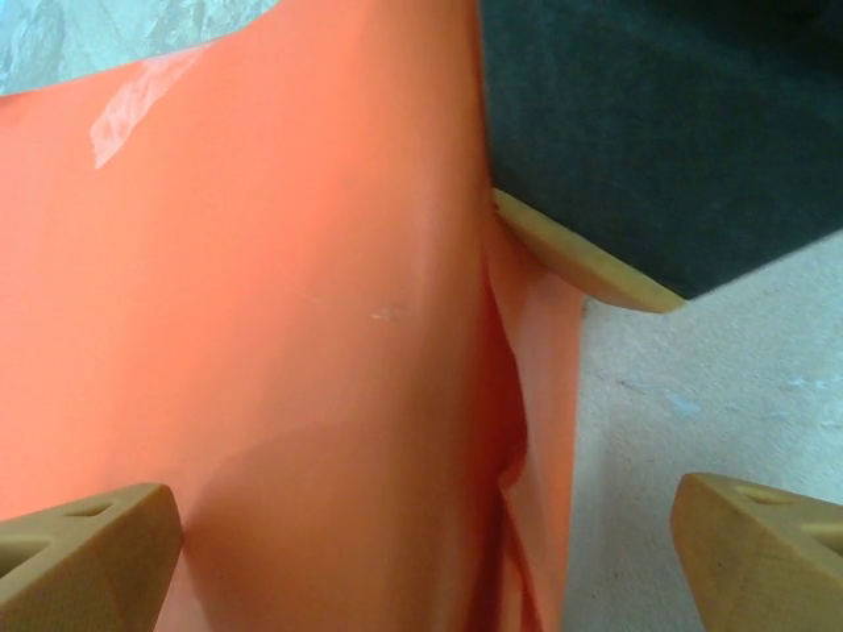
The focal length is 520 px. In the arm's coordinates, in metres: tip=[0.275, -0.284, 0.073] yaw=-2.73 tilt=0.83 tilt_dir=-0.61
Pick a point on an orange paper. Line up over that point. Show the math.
Orange paper: pixel (273, 312)
Spot straight below the gripper: (420, 499)
Offset right in the picture ≈ -0.023 m
Offset up in the picture ≈ 0.034 m
Picture right, in the arm's axes = (cos(yaw), sin(yaw)) = (cos(-2.73), sin(-2.73)) = (-0.916, -0.400)
Picture up, in the arm's axes = (-sin(yaw), cos(yaw)) = (0.400, -0.916)
Move = offset right × picture right + offset up × picture up = -0.023 × (-0.916, -0.400) + 0.034 × (0.400, -0.916) = (0.035, -0.022) m
New position = tip + move = (0.275, -0.284) + (0.035, -0.022) = (0.310, -0.306) m
Distance to move = √(0.035² + (-0.022)²) = 0.041 m
Lined up to begin with (within 0.02 m)? 0.041 ≥ 0.02, so no
